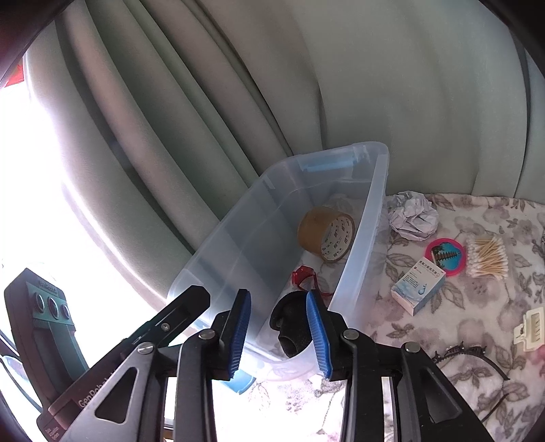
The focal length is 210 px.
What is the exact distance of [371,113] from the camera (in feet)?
0.857

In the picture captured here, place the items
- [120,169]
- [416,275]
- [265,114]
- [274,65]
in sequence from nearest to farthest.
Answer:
[120,169]
[416,275]
[274,65]
[265,114]

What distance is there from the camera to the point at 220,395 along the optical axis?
253 millimetres

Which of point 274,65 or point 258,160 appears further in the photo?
point 258,160

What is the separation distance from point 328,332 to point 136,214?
0.227 m

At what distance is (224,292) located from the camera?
282 mm

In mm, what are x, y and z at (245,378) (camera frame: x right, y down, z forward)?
(-25, 116, 145)

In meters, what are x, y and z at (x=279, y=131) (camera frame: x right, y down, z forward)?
(0.008, -0.215, 0.376)

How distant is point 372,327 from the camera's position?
23.7 centimetres

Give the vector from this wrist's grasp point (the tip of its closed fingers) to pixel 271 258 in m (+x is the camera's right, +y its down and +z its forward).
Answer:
(-0.008, -0.004, 0.222)

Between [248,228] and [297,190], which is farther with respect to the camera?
[297,190]

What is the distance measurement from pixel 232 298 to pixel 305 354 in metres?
0.205

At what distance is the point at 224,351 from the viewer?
7.1cm

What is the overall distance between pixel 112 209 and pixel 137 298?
0.472 feet

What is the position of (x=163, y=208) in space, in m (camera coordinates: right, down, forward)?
(-0.142, -0.040, 0.236)

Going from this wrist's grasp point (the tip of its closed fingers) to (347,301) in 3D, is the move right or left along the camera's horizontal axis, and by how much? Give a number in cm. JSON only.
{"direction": "right", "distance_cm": 4.2}

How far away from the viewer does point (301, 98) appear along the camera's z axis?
30.0cm

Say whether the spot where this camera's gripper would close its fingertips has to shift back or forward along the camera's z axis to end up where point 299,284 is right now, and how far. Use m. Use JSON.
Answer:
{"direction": "forward", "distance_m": 0.169}

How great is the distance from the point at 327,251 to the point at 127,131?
0.330 meters

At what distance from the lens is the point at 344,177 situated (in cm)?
31.3

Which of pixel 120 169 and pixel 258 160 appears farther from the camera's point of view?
pixel 258 160

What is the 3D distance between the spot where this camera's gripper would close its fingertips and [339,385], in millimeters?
178

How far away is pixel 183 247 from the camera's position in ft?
0.843

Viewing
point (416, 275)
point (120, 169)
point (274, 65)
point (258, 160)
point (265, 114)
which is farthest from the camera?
point (258, 160)

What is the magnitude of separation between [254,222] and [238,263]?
0.229 ft

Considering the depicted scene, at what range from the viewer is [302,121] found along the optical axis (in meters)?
0.337

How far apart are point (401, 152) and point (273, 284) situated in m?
0.321
